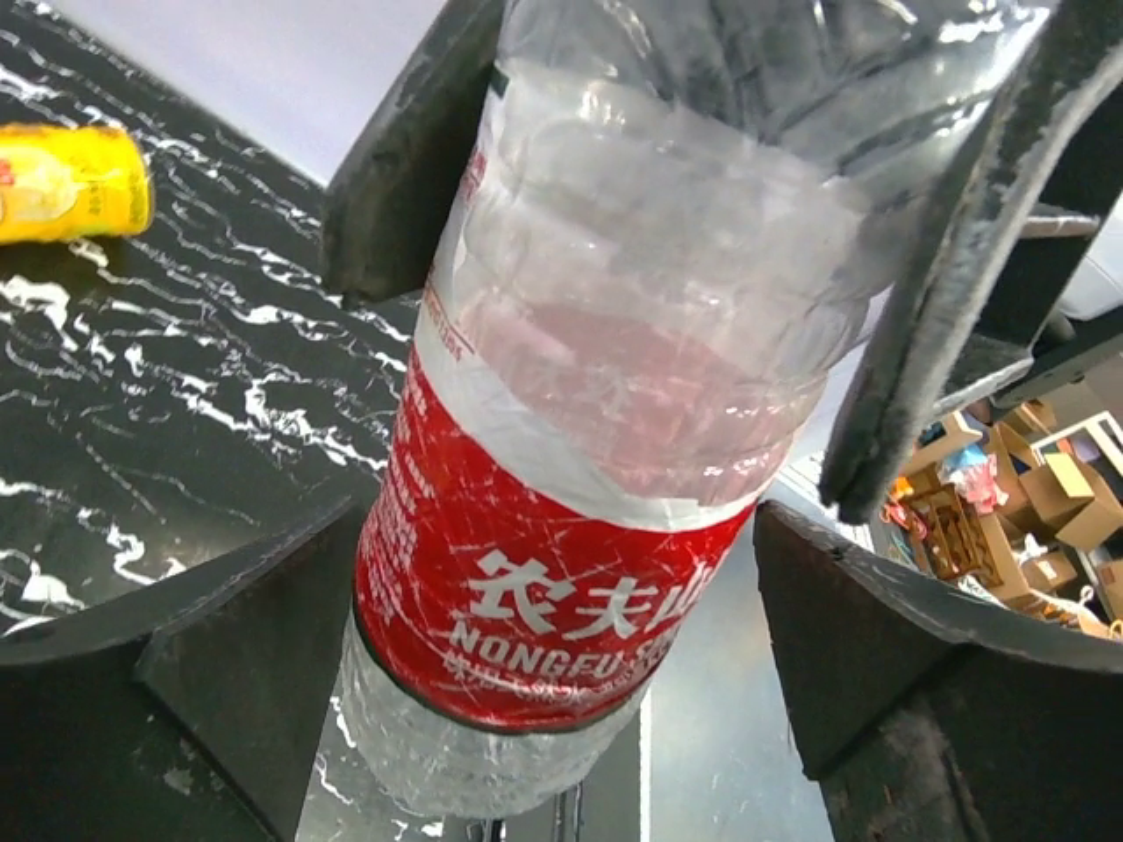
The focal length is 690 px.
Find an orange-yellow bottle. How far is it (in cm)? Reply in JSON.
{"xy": [69, 181], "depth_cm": 40.6}
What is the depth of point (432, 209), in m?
0.083
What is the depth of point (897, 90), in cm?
5.7
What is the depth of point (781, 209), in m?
0.060
